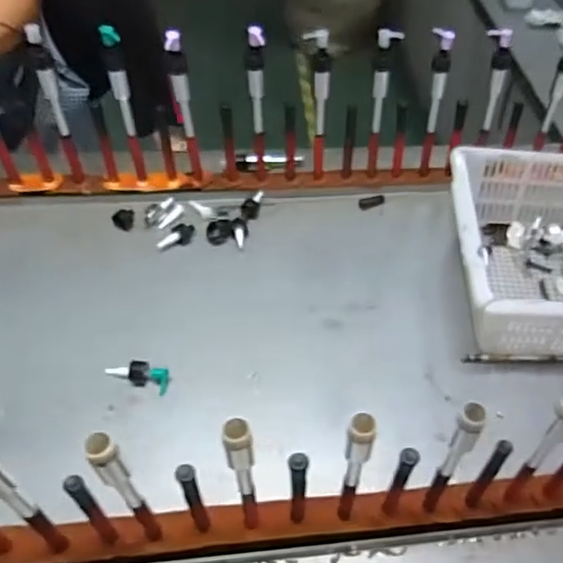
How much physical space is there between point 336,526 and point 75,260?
598mm

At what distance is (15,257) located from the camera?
0.98m

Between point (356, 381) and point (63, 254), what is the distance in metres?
0.52

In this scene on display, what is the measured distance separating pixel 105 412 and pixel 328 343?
0.32m

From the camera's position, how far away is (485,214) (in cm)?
103.1

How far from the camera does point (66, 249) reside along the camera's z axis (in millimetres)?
990

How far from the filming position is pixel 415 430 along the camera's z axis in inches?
28.92

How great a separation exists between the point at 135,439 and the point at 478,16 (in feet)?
7.46

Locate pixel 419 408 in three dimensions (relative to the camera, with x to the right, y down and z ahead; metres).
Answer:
(0.191, 0.176, 0.758)

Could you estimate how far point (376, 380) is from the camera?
79.2cm

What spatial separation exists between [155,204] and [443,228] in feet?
1.65

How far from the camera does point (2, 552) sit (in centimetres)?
62.9

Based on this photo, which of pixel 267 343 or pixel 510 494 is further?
pixel 267 343

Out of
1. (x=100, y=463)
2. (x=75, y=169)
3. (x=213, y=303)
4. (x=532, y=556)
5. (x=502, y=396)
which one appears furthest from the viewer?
(x=75, y=169)

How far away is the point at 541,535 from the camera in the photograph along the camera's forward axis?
639 millimetres

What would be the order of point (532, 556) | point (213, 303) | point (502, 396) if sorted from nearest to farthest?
point (532, 556) → point (502, 396) → point (213, 303)

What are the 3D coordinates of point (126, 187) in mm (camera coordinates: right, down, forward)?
(-264, -156, 1085)

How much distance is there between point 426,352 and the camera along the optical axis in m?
0.82

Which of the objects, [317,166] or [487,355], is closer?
[487,355]

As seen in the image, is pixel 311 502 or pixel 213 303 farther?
pixel 213 303

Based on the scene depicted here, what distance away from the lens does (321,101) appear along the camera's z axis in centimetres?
98.4

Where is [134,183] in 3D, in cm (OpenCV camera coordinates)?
(-25.2, -16.3, 108.5)

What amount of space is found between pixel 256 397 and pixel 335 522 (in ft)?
0.70
